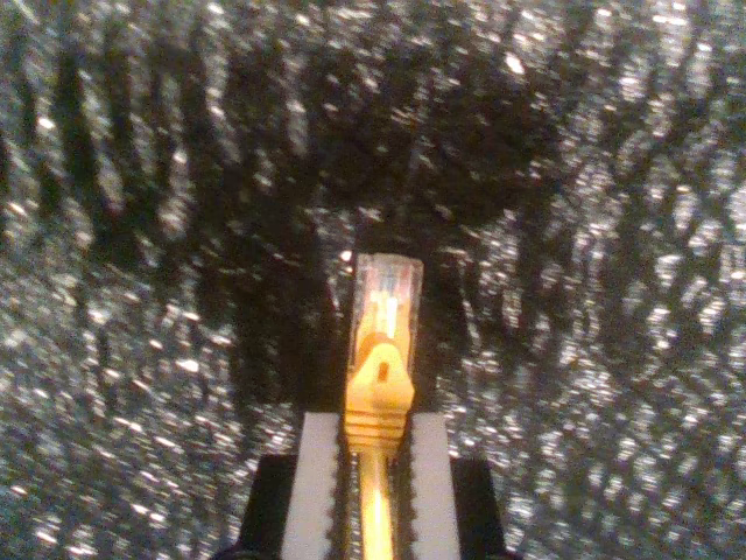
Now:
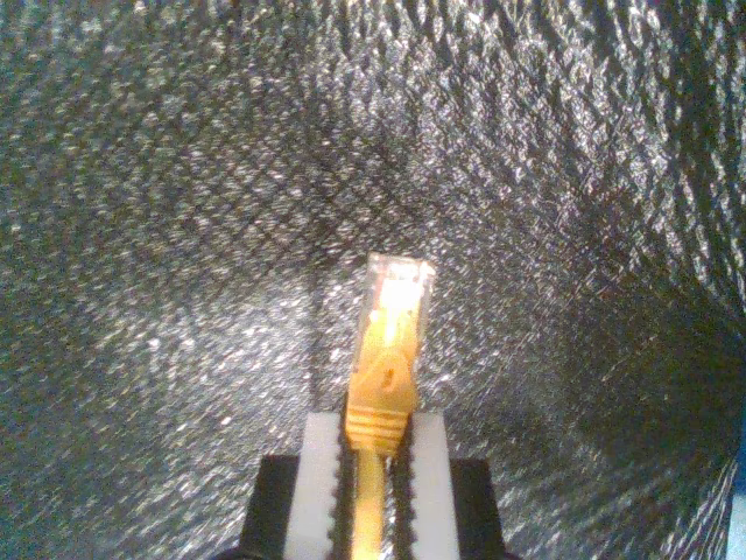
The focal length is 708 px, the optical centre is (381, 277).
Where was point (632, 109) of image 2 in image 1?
out of view
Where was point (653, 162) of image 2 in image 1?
out of view
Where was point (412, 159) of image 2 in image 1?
out of view
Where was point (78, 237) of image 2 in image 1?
out of view
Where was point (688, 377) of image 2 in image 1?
out of view
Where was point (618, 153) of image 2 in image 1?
out of view
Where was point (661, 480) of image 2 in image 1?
out of view
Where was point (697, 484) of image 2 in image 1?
out of view
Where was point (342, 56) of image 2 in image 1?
out of view
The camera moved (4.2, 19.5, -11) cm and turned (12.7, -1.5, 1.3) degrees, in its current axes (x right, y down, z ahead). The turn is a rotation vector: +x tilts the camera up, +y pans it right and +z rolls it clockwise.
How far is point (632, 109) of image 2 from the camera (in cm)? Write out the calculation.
In image 1: out of view, so can't triangulate
Depth by eye ≈ 28.8 cm
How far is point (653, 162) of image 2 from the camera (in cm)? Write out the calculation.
In image 1: out of view, so can't triangulate
Depth by eye ≈ 29.6 cm
